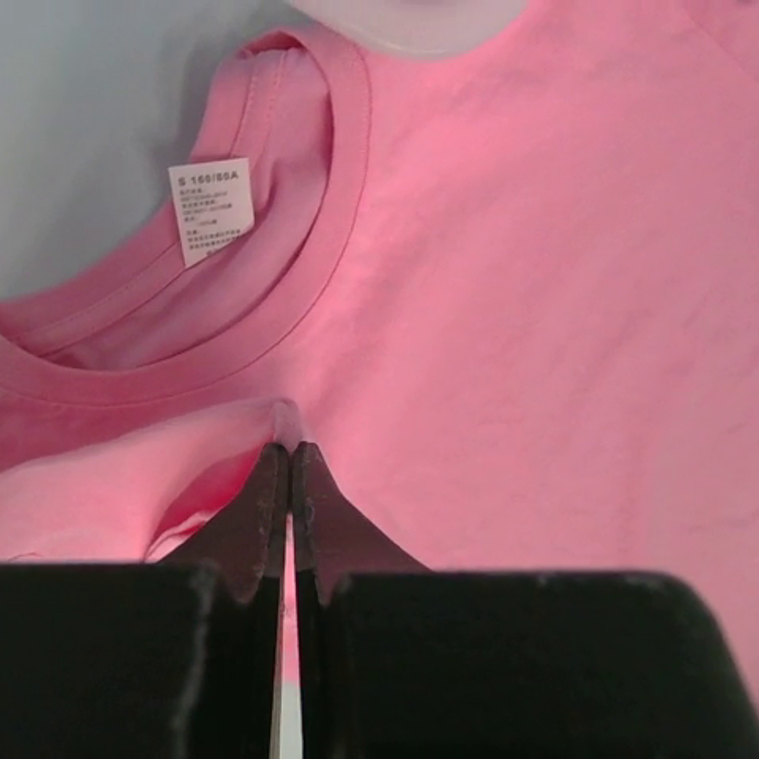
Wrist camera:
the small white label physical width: 30 millimeters
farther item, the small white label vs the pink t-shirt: the pink t-shirt
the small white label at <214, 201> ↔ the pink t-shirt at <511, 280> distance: 146 millimeters
